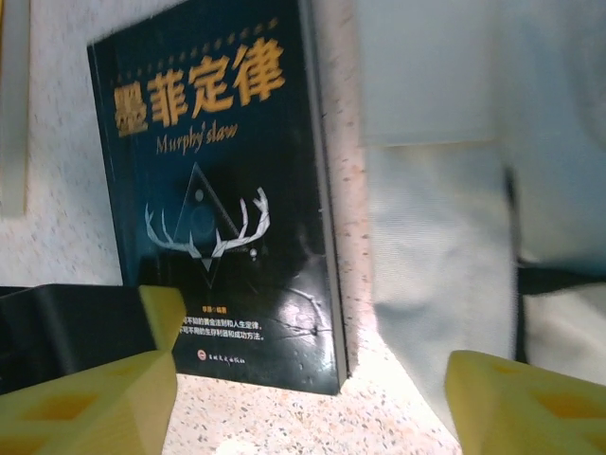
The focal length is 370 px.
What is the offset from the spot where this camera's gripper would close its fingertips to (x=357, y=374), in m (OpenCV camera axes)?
(0.026, 0.041, 0.101)

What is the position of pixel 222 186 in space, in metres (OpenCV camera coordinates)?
(-0.043, -0.024, 0.195)

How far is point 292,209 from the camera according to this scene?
0.589ft

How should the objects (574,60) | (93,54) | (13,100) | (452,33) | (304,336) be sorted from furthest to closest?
(13,100), (93,54), (304,336), (452,33), (574,60)

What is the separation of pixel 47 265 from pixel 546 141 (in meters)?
0.338

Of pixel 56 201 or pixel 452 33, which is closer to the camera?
pixel 452 33

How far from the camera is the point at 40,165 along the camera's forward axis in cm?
28.2

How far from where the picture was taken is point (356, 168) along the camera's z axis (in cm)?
18.1

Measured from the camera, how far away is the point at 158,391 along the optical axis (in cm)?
8.4

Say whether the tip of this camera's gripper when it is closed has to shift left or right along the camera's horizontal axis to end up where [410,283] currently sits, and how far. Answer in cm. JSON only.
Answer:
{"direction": "right", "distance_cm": 4.3}

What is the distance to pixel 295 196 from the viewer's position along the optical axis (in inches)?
7.00

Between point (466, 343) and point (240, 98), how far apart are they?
149mm

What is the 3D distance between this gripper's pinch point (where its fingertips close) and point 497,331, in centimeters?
8.2

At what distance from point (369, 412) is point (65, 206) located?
25.5 cm

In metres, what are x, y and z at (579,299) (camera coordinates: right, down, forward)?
(0.094, 0.023, 0.125)

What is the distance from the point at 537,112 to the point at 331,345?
0.423ft

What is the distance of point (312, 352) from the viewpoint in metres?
0.185

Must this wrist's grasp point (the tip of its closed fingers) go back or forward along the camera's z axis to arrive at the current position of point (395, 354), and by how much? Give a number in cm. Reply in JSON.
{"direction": "forward", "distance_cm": 6.1}

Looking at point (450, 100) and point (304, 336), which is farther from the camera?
point (304, 336)

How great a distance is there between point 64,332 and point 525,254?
168 millimetres

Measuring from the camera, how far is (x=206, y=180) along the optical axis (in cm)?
19.8

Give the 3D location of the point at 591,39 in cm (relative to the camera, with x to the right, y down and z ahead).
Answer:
(8.4, -5.6, 10.7)

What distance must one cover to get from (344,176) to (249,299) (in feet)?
0.264

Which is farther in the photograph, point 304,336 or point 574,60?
point 304,336

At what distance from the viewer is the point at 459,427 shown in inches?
3.42

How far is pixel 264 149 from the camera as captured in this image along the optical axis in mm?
181

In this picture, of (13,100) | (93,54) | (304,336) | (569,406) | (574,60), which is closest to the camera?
(569,406)
